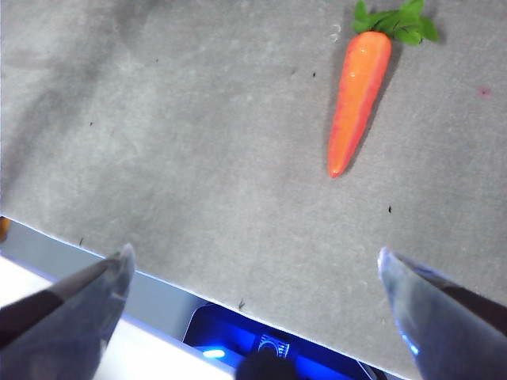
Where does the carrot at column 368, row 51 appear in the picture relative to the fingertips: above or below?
above
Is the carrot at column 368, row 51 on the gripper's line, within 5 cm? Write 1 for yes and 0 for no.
0
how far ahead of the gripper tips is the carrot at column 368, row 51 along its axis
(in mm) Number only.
234
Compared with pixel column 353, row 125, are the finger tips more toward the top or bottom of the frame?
bottom
